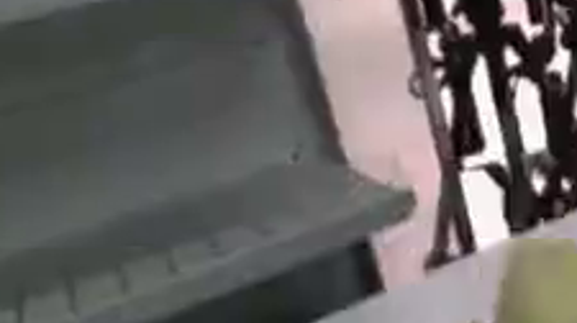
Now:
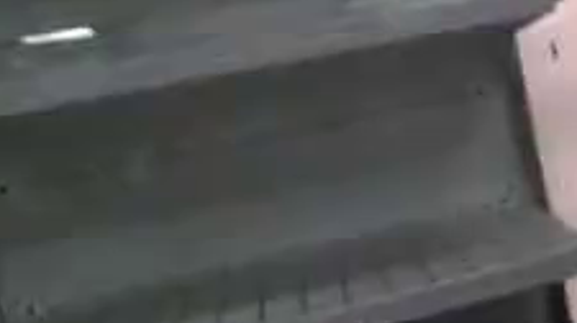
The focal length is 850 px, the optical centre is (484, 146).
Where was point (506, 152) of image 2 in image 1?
[295, 105]
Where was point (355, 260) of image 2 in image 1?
[133, 240]
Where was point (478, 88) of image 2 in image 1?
[256, 37]
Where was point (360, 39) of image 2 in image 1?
out of view
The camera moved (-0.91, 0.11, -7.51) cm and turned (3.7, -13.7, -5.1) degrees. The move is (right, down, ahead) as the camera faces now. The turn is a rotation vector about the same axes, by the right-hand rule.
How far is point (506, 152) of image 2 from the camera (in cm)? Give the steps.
Same point in image 1: (295, 105)
Lens distortion: small
Corrected for the turn = (295, 105) rotated by (-3.7, 13.7, 5.1) degrees = (503, 153)
Parallax in x = 503 - 506 = -3 px, too small to triangulate
Depth ~ 150.5 cm
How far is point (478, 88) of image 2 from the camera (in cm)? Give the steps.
Same point in image 1: (256, 37)
Lens distortion: small
Corrected for the turn = (256, 37) rotated by (-3.7, 13.7, 5.1) degrees = (473, 85)
Parallax in x = 473 - 478 = -5 px, too small to triangulate
Depth ~ 148.4 cm
